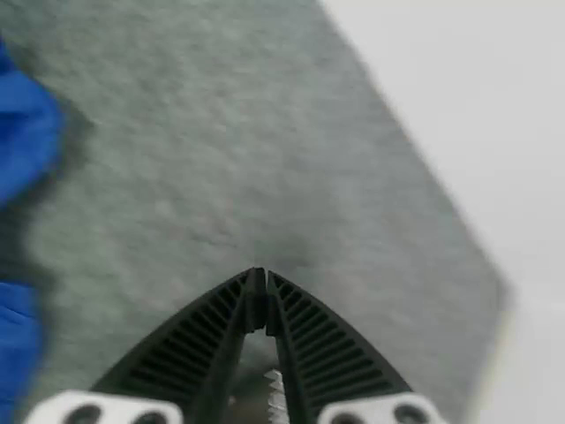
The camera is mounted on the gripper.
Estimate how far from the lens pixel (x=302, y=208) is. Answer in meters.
0.368 meters
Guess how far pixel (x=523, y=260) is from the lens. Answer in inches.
21.3 inches
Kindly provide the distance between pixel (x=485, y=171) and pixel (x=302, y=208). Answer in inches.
9.5 inches
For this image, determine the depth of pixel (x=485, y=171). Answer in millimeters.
468 millimeters
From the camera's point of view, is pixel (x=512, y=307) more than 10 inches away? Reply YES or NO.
YES
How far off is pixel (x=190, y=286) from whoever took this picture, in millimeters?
303 millimeters
